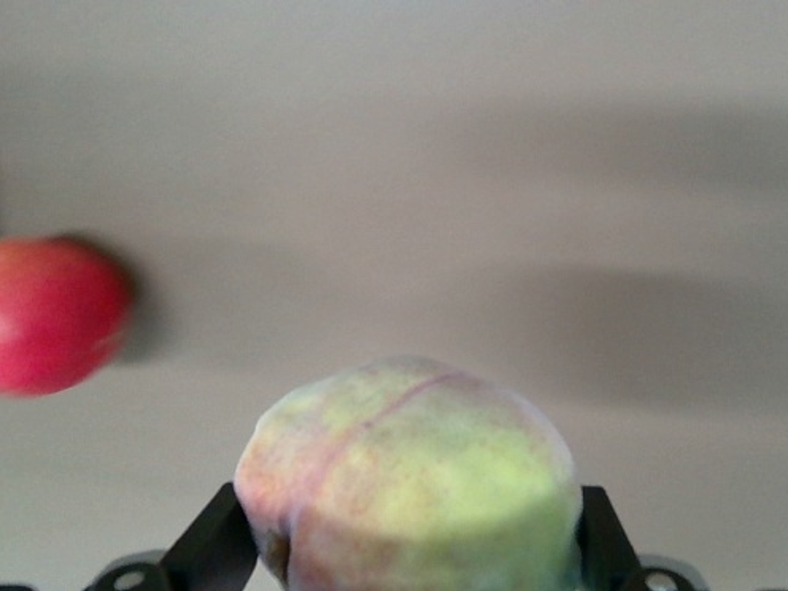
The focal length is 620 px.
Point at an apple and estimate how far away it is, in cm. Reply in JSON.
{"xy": [37, 304], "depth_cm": 27.3}
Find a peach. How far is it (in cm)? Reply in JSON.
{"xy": [409, 493], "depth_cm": 12.0}
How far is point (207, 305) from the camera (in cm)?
33.2
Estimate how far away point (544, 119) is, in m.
0.27
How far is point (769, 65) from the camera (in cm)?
24.6
